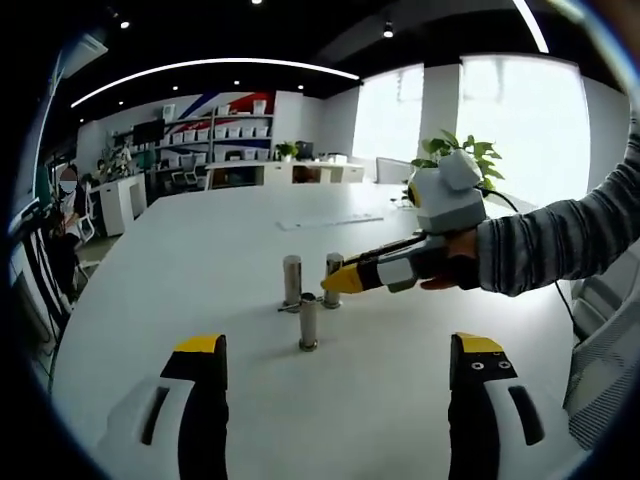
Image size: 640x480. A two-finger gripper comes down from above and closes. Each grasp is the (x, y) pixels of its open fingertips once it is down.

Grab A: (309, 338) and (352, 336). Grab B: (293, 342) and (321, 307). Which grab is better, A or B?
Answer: B

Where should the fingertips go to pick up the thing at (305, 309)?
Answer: [[287, 322], [328, 323]]

